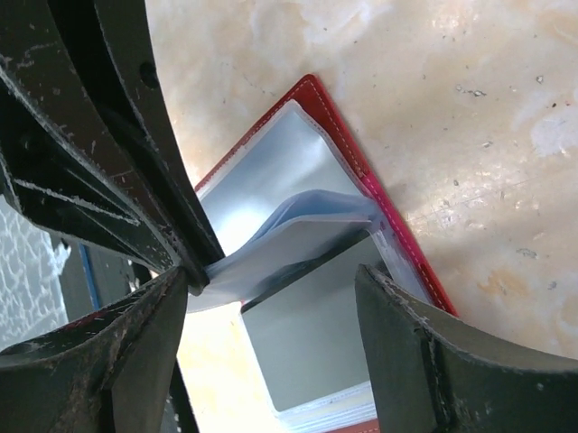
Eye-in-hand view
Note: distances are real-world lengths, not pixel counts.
The Euclidean distance from the spot at pixel 376,296 to the spot at pixel 398,37 measures 10.9 cm.
The spot at pixel 24,191 is at a depth of 14.4 cm.
Along the optical axis, the spot at pixel 208,124 is offset behind the spot at pixel 398,37 by 7.2 cm.
Taking depth into account, the spot at pixel 549,357 and the spot at pixel 208,124 are 20.7 cm apart.
